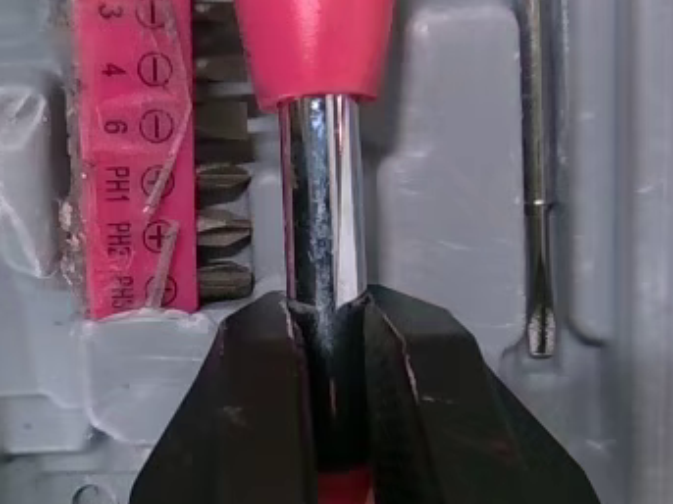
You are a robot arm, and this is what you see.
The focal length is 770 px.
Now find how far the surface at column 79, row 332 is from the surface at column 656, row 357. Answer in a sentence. The surface at column 656, row 357 and the surface at column 79, row 332 sit about 83 mm from each other.
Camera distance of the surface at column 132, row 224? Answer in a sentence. From the viewpoint of this photo, the surface at column 132, row 224 is 107 mm away.
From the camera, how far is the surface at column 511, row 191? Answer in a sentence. The depth of the surface at column 511, row 191 is 111 mm.
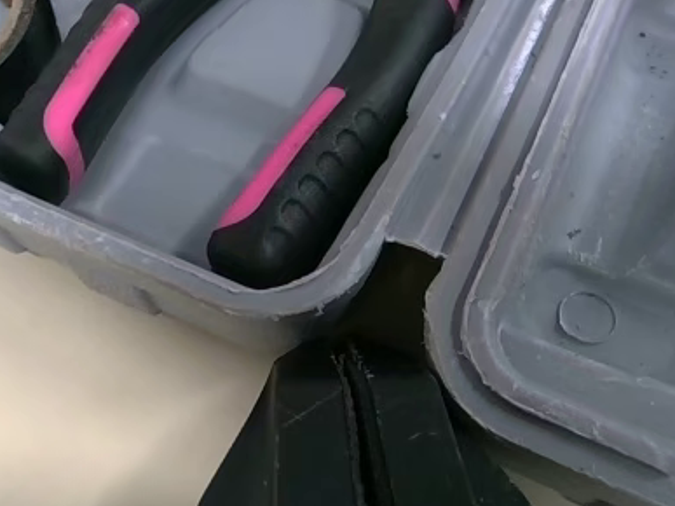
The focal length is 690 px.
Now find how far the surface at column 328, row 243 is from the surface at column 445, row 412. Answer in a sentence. The surface at column 445, row 412 and the surface at column 328, row 243 sit about 32 mm from each other.
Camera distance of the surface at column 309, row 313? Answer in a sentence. From the viewpoint of this photo, the surface at column 309, row 313 is 84 mm away.
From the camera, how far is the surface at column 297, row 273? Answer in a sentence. The depth of the surface at column 297, row 273 is 92 mm.
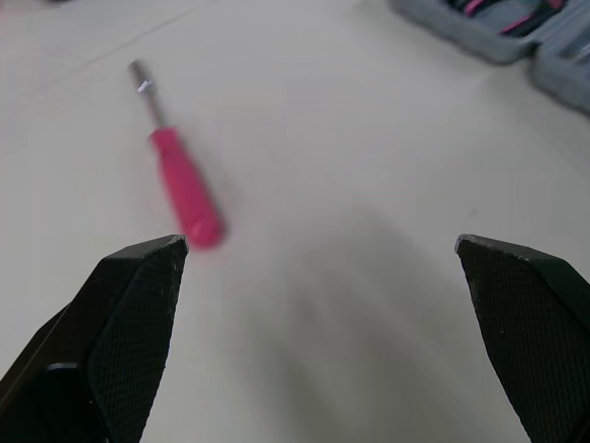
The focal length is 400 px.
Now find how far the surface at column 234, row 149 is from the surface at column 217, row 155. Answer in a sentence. The surface at column 217, row 155 and the surface at column 234, row 149 sit about 11 mm from each other.
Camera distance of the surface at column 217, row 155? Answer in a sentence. From the viewpoint of this photo, the surface at column 217, row 155 is 248 mm away.
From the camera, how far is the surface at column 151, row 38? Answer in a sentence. The depth of the surface at column 151, row 38 is 324 mm.
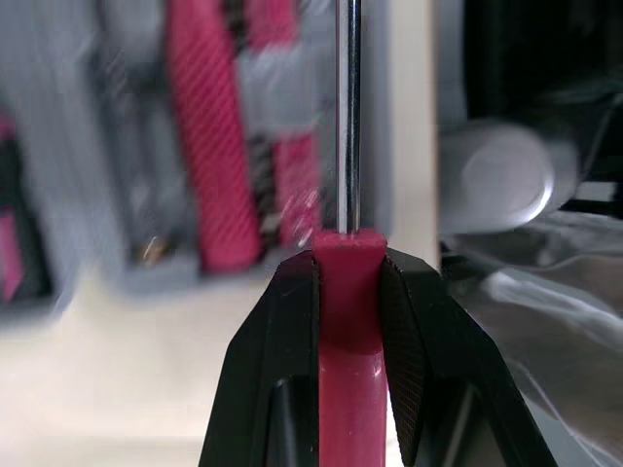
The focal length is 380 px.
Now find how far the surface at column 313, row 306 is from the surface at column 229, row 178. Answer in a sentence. The surface at column 229, row 178 and the surface at column 313, row 306 sit about 89 mm from each other.
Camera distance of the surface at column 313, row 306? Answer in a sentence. From the viewpoint of this photo, the surface at column 313, row 306 is 70 mm away.
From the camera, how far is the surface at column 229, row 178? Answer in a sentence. The depth of the surface at column 229, row 178 is 146 mm.
